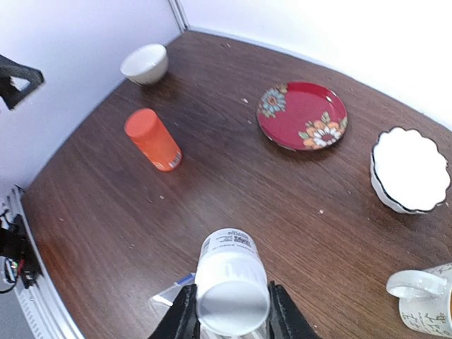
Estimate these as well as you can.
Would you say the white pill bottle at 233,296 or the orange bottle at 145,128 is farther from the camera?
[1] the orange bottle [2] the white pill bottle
[1] the orange bottle
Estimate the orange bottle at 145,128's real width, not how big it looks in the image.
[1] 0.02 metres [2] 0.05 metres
[2] 0.05 metres
